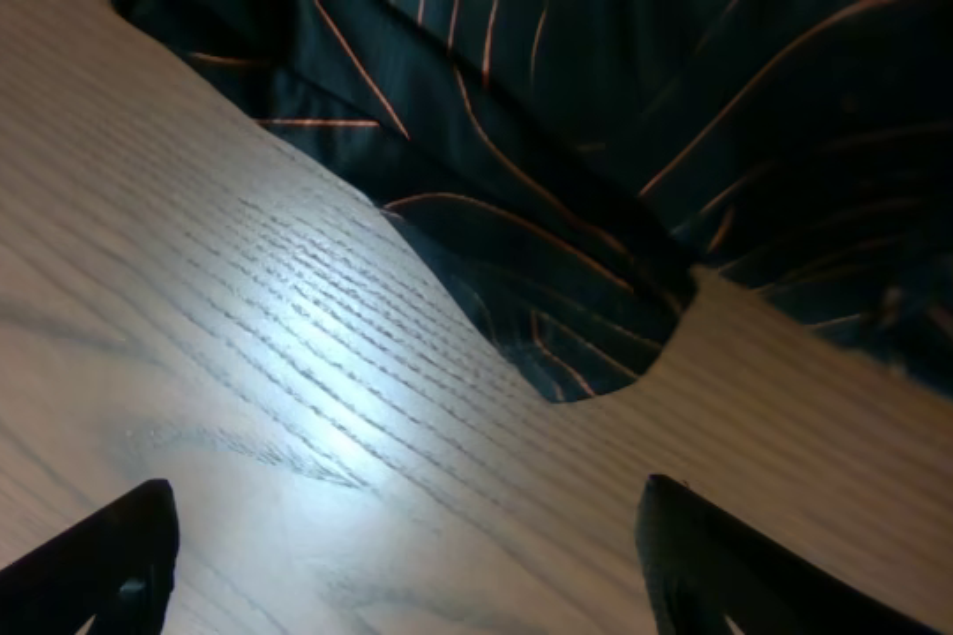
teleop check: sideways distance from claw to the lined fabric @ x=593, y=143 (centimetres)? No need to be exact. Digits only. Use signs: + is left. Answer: -5
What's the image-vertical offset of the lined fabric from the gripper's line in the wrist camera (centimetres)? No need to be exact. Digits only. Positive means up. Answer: 5
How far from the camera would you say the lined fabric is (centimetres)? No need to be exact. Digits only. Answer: 14
